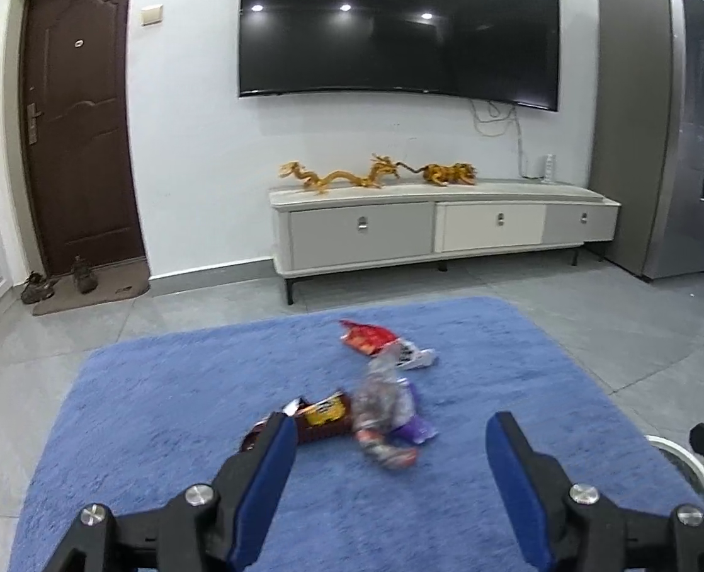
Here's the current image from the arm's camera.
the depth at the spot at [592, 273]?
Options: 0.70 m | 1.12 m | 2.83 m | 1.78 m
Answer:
1.78 m
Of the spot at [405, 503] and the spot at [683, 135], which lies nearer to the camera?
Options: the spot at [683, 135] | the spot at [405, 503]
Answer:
the spot at [405, 503]
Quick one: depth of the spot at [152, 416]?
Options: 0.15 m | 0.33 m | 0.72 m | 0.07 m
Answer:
0.33 m
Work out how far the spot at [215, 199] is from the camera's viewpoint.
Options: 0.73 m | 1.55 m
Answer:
1.55 m
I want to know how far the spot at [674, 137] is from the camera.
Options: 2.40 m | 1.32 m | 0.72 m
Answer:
1.32 m
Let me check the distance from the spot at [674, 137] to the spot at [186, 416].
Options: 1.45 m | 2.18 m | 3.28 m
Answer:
2.18 m
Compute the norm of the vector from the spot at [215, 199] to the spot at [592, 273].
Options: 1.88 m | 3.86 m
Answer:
1.88 m
